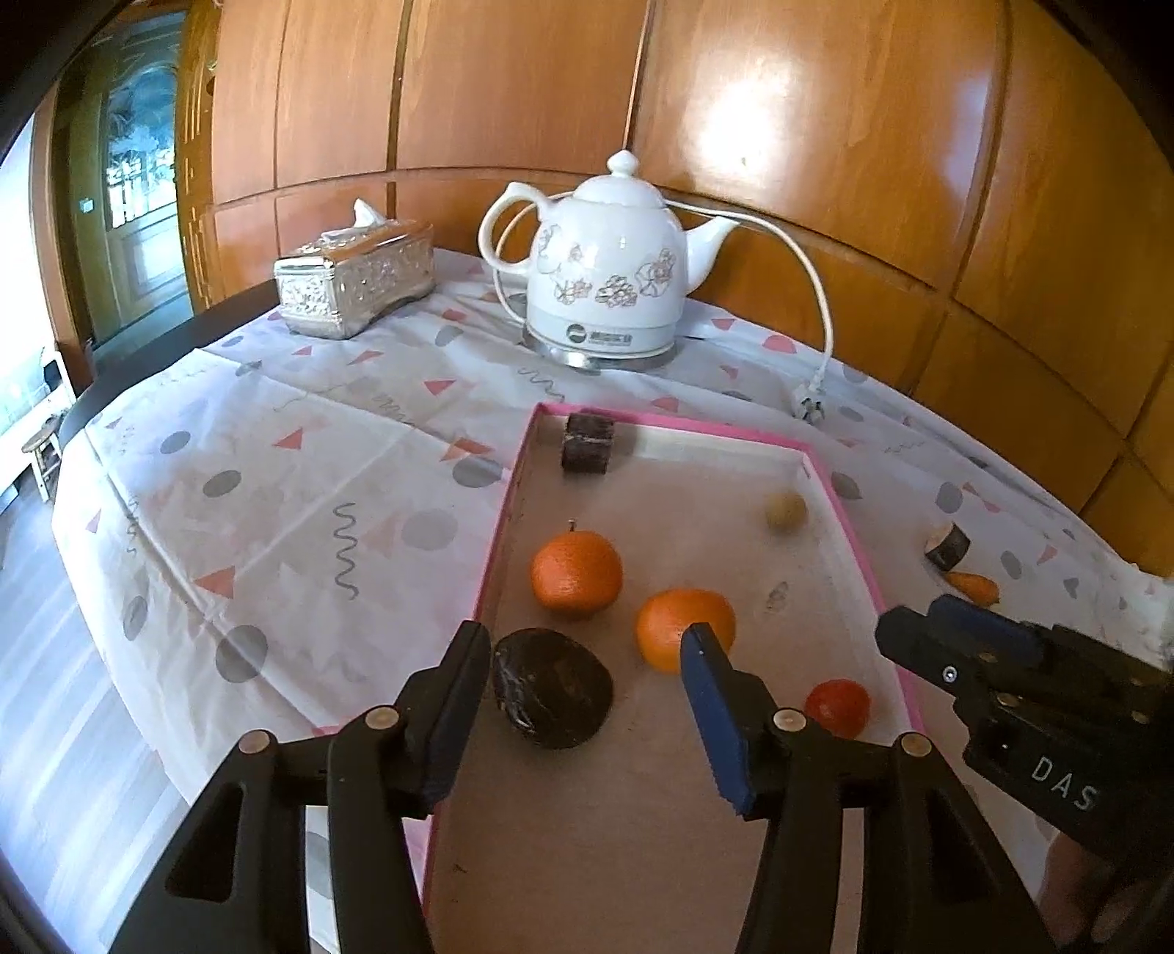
- Turn the image upside down: which of the small red tomato-like fruit at (837, 707) or the pale yellow round fruit at (786, 511) would now appear lower?
1. the pale yellow round fruit
2. the small red tomato-like fruit
- 1. the pale yellow round fruit
- Taking error as where the robot ended minus where it should be, in image x increasing rightward: if it should be at the dark cut cylinder at (588, 442) but ended at the small red tomato-like fruit at (837, 707), is the error negative or positive?
1. negative
2. positive
- 2. positive
- Reading the image from its top edge downward, does the pale yellow round fruit at (786, 511) come after the small red tomato-like fruit at (837, 707)?
1. no
2. yes
- 1. no
- If the pale yellow round fruit at (786, 511) were nudged slightly leftward in the image, would it get farther sideways from the dark cut cylinder at (588, 442)?
1. yes
2. no
- 2. no
- To centre the small red tomato-like fruit at (837, 707) in the shot, which way should the camera pan, left or right?
1. right
2. left
- 1. right
- If the dark cut cylinder at (588, 442) is ranked as less distant from the camera than the small red tomato-like fruit at (837, 707), is that ranking correct or wrong?
1. correct
2. wrong
- 2. wrong
